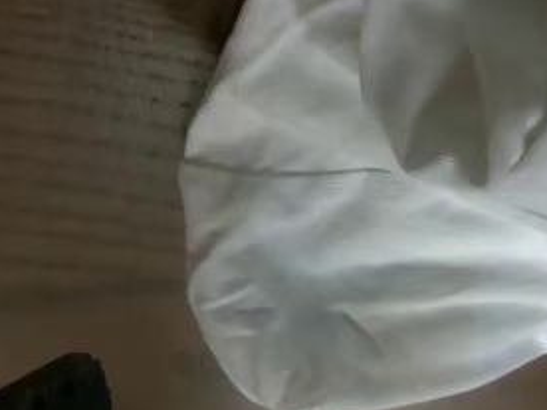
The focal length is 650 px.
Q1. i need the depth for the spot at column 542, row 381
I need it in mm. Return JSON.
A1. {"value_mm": 202}

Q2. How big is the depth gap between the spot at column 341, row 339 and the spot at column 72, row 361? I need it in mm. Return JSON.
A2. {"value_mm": 44}

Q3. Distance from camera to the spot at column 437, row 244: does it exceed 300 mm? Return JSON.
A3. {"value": false}

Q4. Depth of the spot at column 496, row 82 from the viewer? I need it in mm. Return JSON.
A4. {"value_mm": 71}

